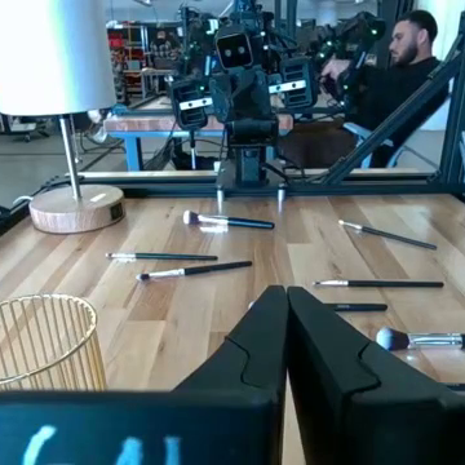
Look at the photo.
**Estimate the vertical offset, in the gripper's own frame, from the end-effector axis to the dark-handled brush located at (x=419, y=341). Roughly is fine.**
It's 16 cm down in the gripper's frame.

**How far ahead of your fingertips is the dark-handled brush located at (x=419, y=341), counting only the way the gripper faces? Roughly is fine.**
22 cm forward.

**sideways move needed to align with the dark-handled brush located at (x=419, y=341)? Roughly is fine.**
Looks like 13 cm to the right.

